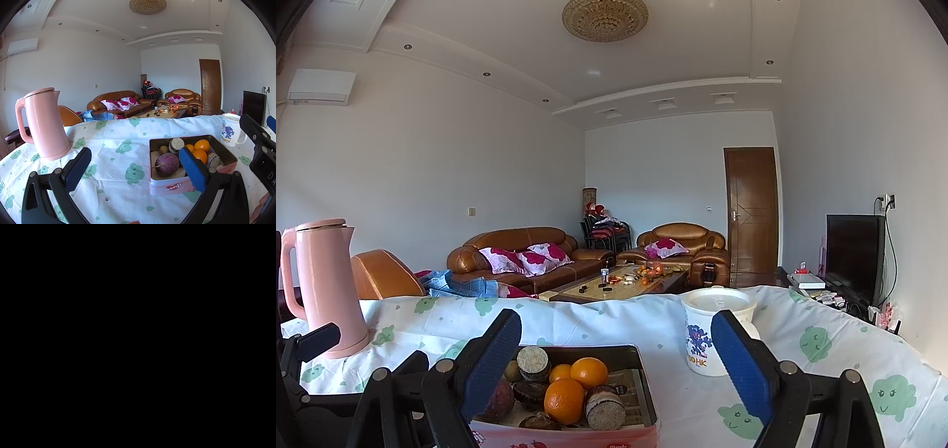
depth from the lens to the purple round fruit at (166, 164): 18.3 centimetres
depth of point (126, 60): 369.7 centimetres
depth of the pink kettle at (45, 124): 24.1 centimetres
